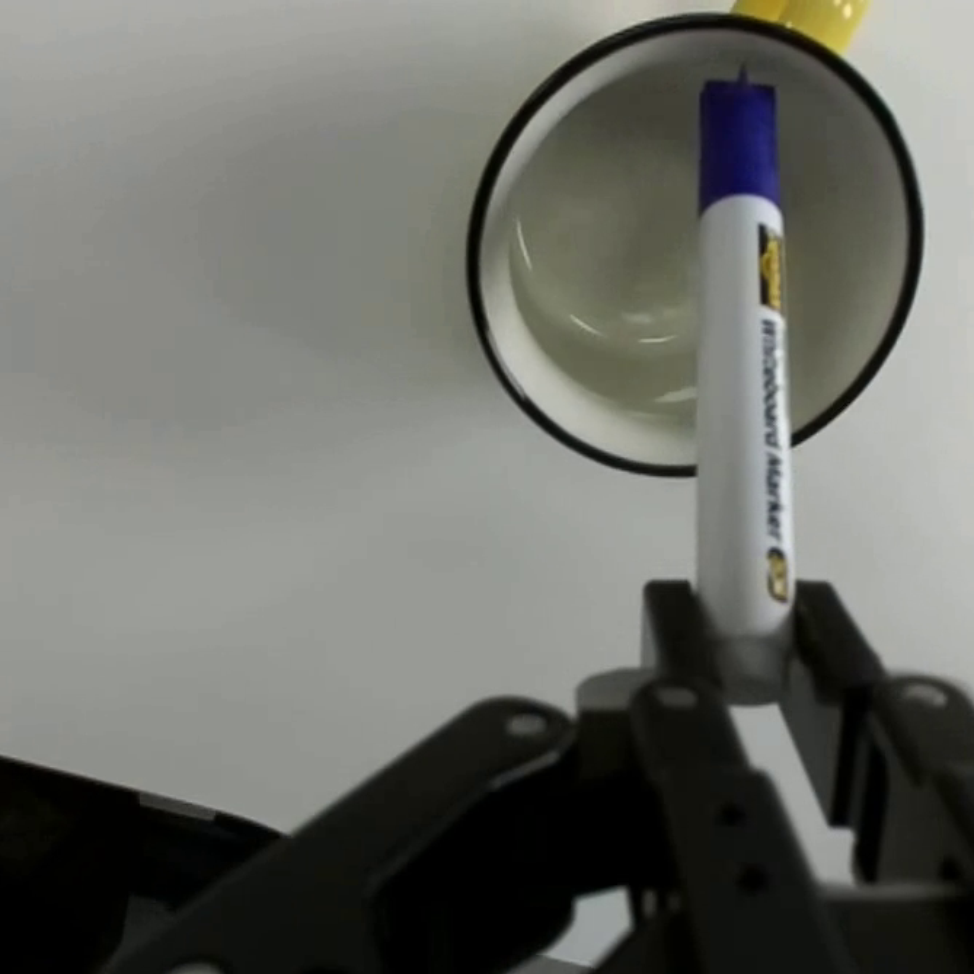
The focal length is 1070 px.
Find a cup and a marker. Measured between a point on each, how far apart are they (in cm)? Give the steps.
Cup: at (583, 213), depth ≈ 28.2 cm
Marker: at (744, 431), depth ≈ 17.2 cm
Difference in the image plane ≈ 7.1 cm
Depth difference = 28.2 - 17.2 = 11.0 cm
Total distance = √(difference in the image plane² + depth difference²) = √(7.1² + 11.0²) = 13.1 cm
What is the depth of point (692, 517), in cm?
35.0
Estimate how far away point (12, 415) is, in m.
0.322
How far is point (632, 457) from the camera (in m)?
0.250
